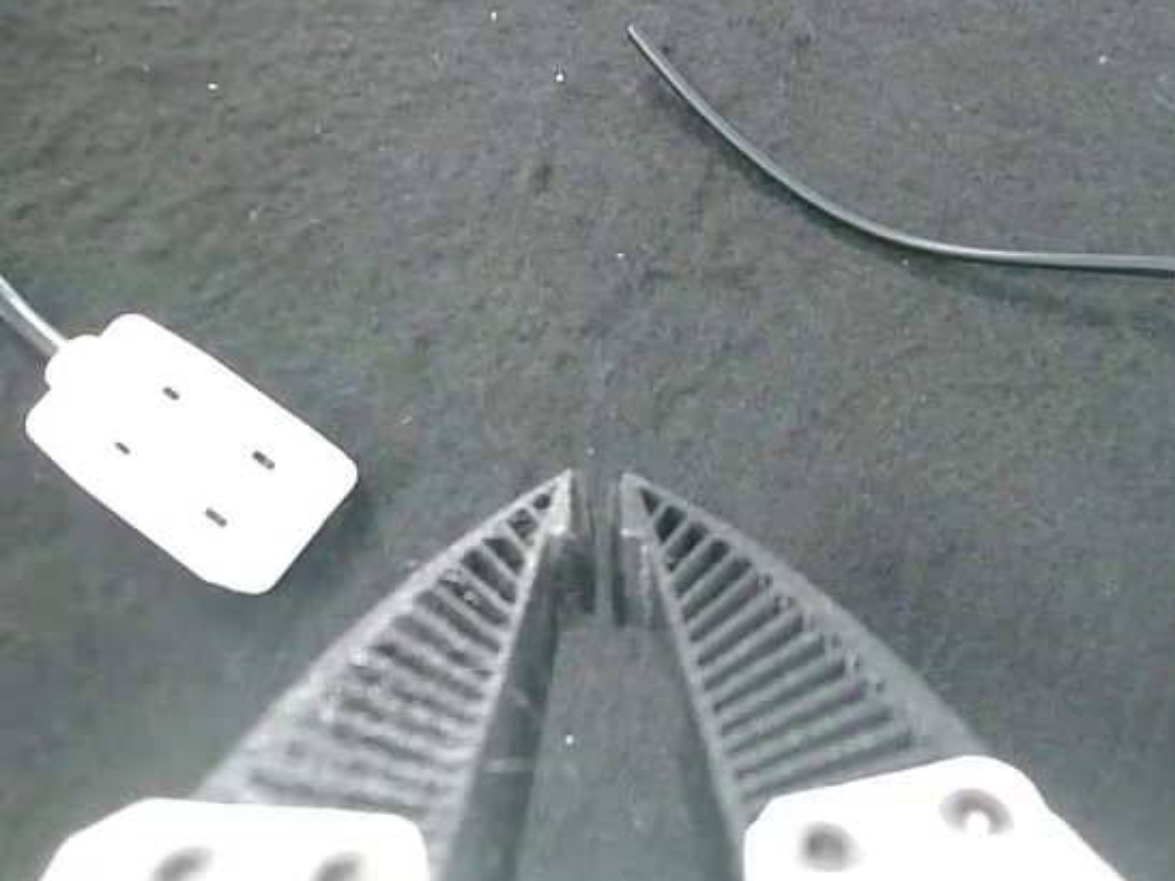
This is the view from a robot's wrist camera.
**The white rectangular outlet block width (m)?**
0.029m

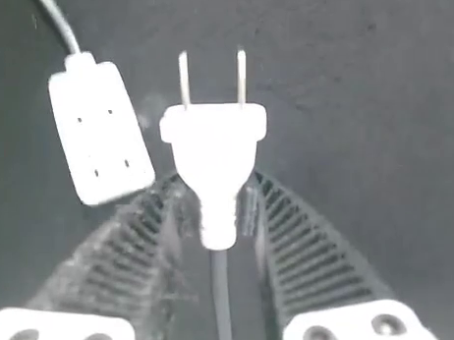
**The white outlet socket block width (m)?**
0.030m

